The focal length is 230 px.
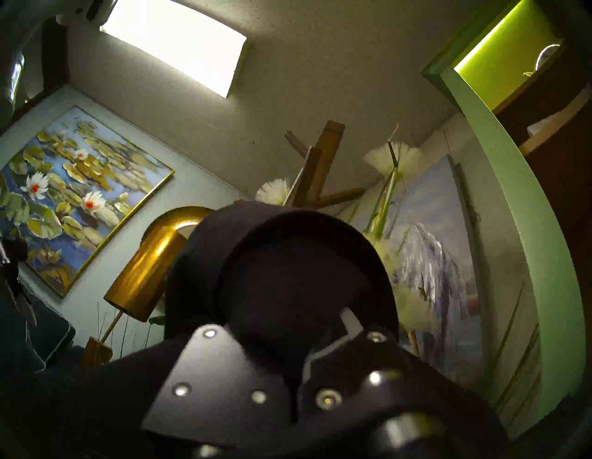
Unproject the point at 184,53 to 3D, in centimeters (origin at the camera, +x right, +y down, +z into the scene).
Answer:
(-67.7, -109.6, 122.8)

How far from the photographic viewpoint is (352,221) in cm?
134.3

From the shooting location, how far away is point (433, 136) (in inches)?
44.24

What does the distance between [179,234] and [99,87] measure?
181.9cm

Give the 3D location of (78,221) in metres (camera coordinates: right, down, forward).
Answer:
(-1.444, -0.043, 1.290)

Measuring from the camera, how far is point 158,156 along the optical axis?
5.951 ft

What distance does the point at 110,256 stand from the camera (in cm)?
133.6

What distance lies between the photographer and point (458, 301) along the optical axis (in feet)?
1.636

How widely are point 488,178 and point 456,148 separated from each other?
30.7 centimetres

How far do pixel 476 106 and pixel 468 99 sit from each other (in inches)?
2.20

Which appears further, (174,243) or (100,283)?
(100,283)

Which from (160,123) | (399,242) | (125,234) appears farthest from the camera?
(160,123)

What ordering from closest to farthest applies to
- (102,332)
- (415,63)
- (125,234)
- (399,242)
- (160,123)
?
(399,242) < (415,63) < (102,332) < (125,234) < (160,123)

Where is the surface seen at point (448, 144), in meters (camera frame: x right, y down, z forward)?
(0.727, -0.385, 0.952)

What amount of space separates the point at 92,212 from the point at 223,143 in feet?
3.502

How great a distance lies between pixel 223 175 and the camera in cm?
196.5

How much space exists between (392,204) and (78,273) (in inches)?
72.91

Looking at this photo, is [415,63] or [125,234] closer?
[415,63]

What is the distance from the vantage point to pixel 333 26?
3.147 feet

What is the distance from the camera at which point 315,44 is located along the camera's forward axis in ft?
3.438

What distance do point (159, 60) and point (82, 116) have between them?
3.176 feet

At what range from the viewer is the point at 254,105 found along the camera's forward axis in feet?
4.614

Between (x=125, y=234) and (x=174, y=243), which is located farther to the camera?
(x=125, y=234)
